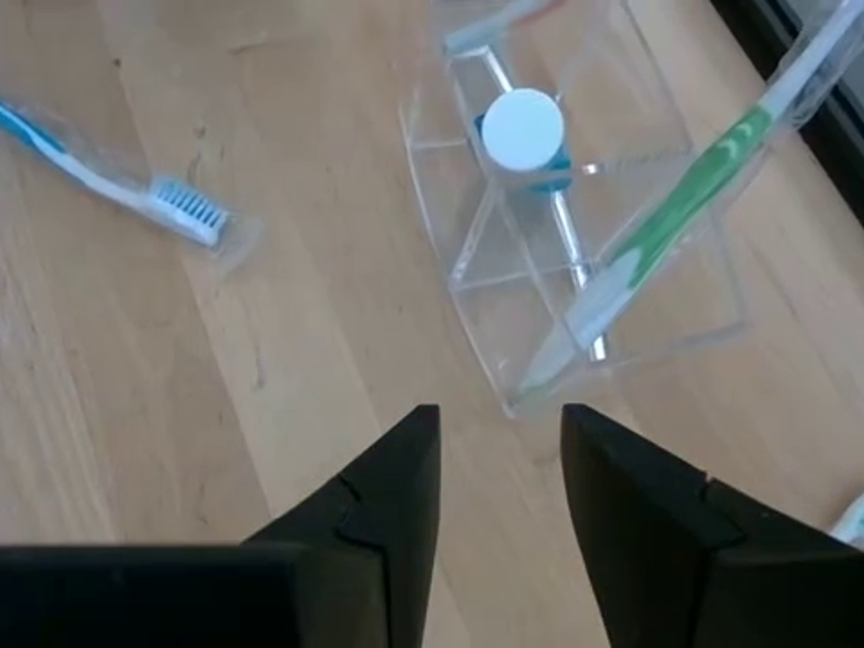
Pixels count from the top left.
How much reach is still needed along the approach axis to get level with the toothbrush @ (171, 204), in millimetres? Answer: 125 millimetres
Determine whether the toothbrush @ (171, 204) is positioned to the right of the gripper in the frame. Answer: Nope
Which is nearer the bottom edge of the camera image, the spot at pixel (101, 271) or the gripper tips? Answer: The gripper tips
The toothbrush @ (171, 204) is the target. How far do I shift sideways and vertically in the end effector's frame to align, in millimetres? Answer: Left 113 millimetres and up 22 millimetres
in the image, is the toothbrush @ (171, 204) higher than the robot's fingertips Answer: Yep
